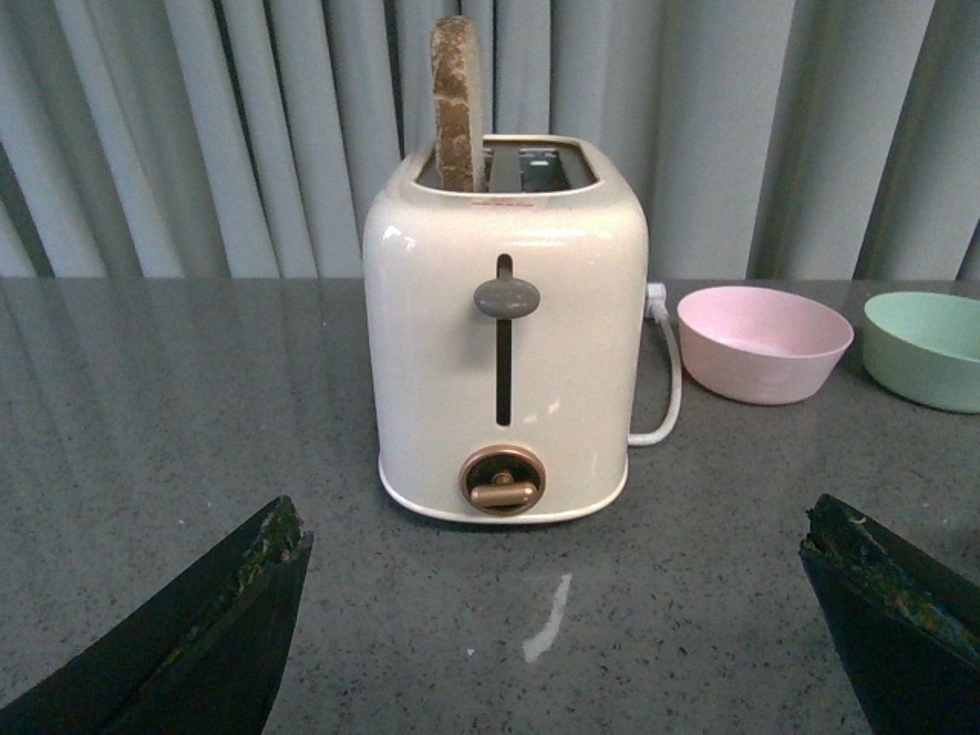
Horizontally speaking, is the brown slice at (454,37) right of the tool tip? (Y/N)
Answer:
N
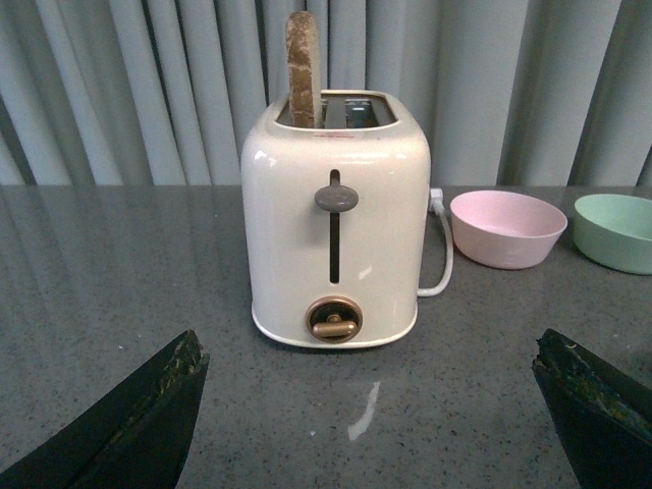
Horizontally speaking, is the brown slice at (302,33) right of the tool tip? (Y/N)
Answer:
N
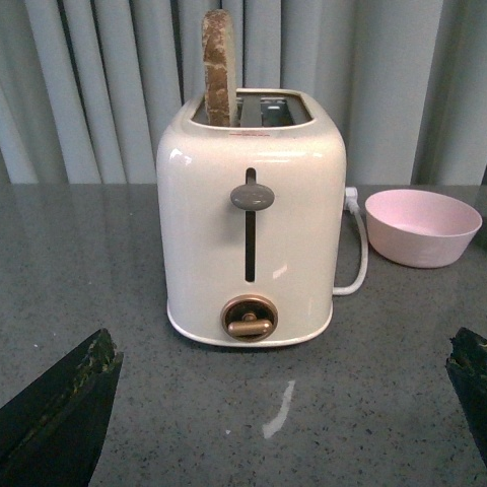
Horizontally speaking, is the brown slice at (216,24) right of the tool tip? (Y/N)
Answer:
N
